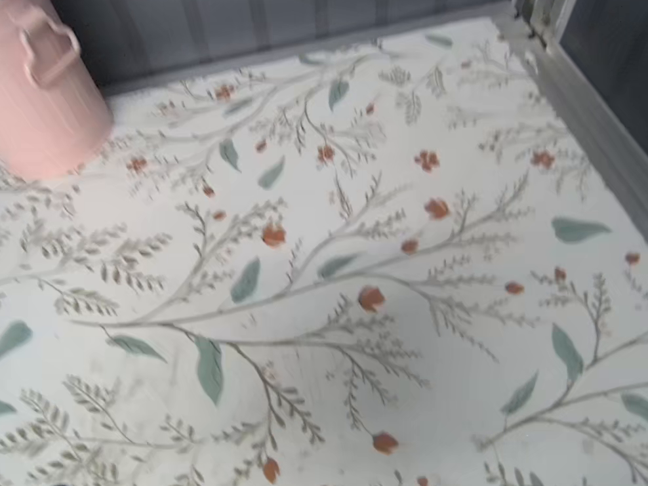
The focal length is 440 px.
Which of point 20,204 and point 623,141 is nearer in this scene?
point 20,204

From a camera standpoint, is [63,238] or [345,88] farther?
[345,88]

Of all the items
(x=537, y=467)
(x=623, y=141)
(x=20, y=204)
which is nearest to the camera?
(x=537, y=467)

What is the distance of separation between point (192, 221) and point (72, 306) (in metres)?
0.092

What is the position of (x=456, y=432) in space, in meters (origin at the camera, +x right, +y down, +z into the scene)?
(0.066, 0.090, 0.224)

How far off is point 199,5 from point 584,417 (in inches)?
15.10

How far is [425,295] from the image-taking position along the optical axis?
0.872 ft

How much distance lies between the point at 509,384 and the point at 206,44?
0.348 metres

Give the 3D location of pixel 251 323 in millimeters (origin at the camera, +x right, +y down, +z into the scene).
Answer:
(-45, 45, 261)

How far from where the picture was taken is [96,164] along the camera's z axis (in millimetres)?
340

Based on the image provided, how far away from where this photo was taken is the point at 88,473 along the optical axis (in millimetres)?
218

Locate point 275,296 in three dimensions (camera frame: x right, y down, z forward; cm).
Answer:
(-3.1, 3.1, 27.0)

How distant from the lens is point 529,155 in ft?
1.059

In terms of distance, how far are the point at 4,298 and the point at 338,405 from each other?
22.7 centimetres

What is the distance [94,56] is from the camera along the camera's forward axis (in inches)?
14.87

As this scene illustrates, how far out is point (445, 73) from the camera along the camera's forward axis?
376 mm

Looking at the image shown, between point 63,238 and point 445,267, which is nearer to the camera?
point 445,267

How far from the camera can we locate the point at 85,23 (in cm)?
35.8

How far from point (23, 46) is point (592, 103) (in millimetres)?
414

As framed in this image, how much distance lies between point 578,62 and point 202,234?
0.347 meters

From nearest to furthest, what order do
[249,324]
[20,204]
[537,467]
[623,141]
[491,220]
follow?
[537,467]
[249,324]
[491,220]
[20,204]
[623,141]

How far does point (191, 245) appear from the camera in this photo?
0.960ft

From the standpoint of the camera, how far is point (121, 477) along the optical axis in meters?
0.217
